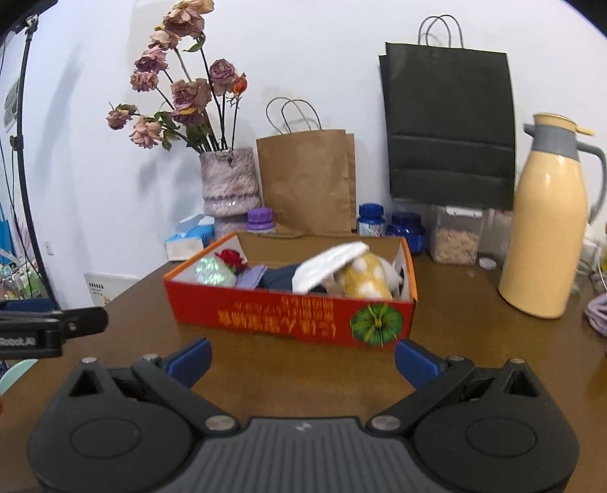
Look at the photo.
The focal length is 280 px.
The surface at x=88, y=199 has a depth from the camera of 84.2 cm.
Measured point to point, the surface at x=139, y=232 and the surface at x=286, y=268 are 68.2 cm apart.
The surface at x=198, y=368 has a depth from the camera of 11.0 cm.
Between the surface at x=139, y=232 and the surface at x=286, y=268, the one that comes first in depth is the surface at x=286, y=268.
The image puts the surface at x=324, y=50 at a depth of 48.9 cm.
In this image, the depth of the surface at x=312, y=174 is roughly 55.2 cm.
The vector from the surface at x=312, y=174 to the surface at x=129, y=167 has a length of 62.7 cm.
In the real scene, the surface at x=198, y=368 and the surface at x=324, y=50 are separated by 67.0 cm, point to point.
